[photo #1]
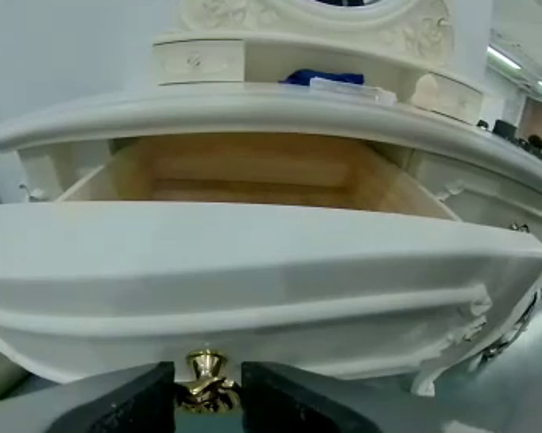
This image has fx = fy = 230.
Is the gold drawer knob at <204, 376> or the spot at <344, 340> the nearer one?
The nearer one is the gold drawer knob at <204, 376>.

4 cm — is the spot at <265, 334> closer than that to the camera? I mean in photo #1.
No

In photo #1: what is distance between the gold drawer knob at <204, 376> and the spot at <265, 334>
I get 3.1 cm.

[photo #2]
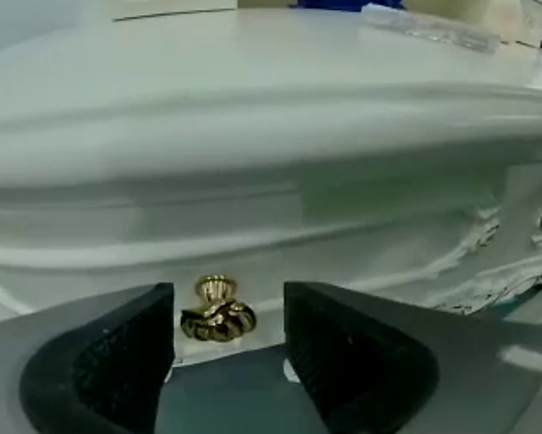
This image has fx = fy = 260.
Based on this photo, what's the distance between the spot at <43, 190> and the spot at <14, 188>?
roughly 0.8 cm

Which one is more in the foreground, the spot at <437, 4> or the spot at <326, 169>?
The spot at <326, 169> sits closer.

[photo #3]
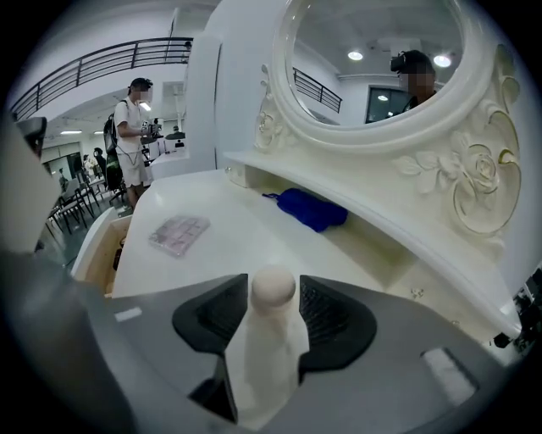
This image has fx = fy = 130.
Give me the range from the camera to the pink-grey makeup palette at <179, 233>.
The depth is 18.7 cm.

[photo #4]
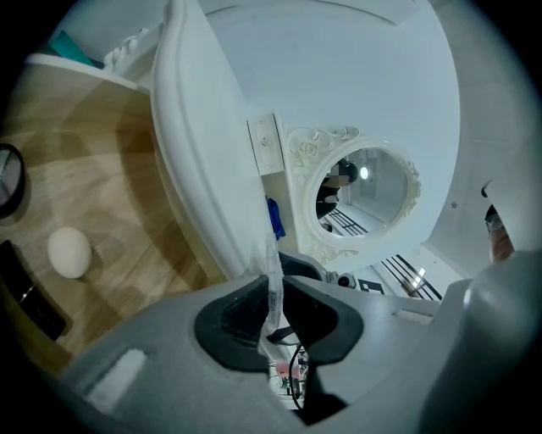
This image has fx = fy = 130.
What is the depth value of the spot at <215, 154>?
Its depth is about 10.0 cm.

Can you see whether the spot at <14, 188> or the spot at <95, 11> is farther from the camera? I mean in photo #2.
My answer is the spot at <95, 11>.

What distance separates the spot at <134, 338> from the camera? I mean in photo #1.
I'd say 7.5 cm.

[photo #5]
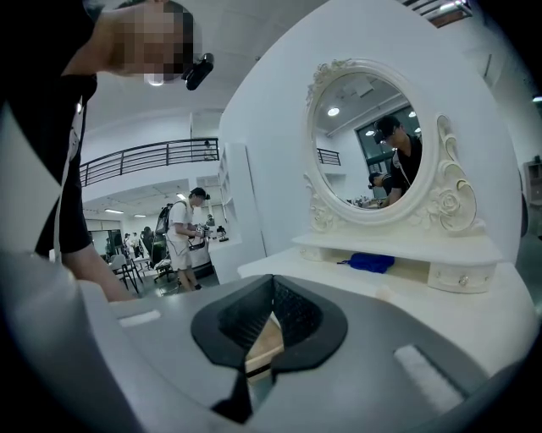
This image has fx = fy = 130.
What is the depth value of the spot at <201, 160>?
About 342.6 cm.

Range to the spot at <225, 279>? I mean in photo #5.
121.1 cm, roughly.

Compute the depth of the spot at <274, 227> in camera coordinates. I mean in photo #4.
About 46.2 cm.

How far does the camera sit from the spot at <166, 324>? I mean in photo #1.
It's 7.7 cm away.

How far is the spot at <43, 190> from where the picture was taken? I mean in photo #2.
Its depth is about 5.6 cm.

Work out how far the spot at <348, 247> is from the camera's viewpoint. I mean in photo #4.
It's roughly 60.3 cm from the lens.

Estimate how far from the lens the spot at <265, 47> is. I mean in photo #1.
42.2 cm, roughly.

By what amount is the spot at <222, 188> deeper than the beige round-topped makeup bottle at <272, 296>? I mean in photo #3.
By about 28.3 cm.

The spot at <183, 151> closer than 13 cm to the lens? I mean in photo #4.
Yes

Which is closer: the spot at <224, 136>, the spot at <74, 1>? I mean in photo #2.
The spot at <224, 136>, it seems.

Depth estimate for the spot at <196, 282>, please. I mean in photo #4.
It's 20.1 cm away.

